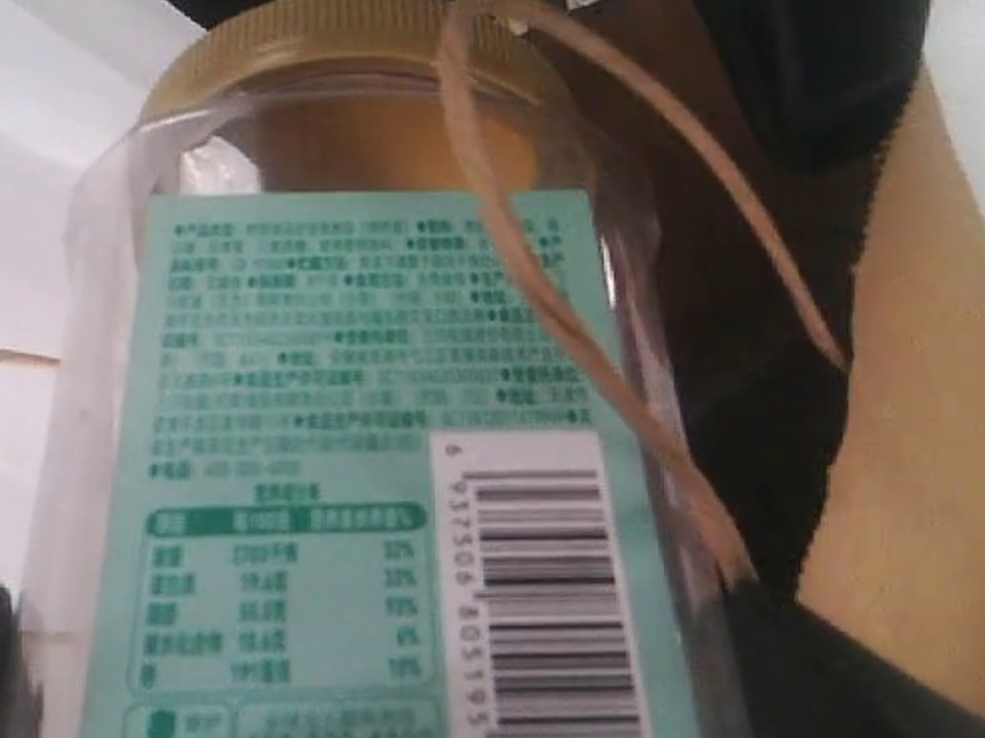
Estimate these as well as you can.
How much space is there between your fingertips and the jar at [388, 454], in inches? about 1.2 inches
